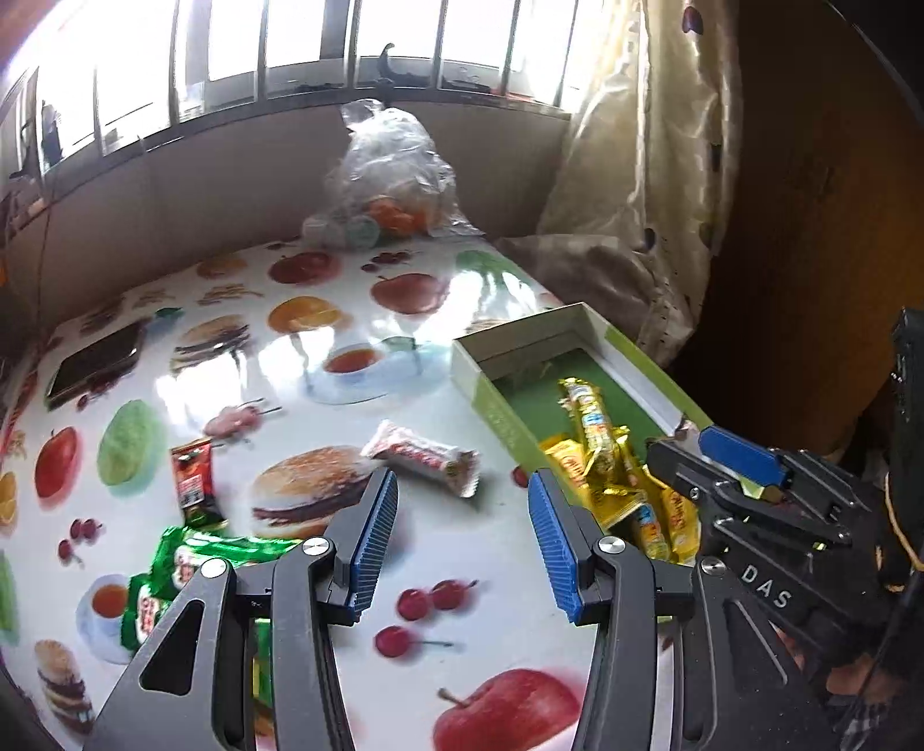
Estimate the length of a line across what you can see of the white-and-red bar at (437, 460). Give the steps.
Physical span ≈ 7.7 cm
Edge pixels: (375, 434), (479, 479)
Apparent span = √((479 - 375)² + (479 - 434)²) = 113 px
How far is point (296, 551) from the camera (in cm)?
7.4
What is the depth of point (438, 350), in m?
0.312
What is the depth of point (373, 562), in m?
0.082
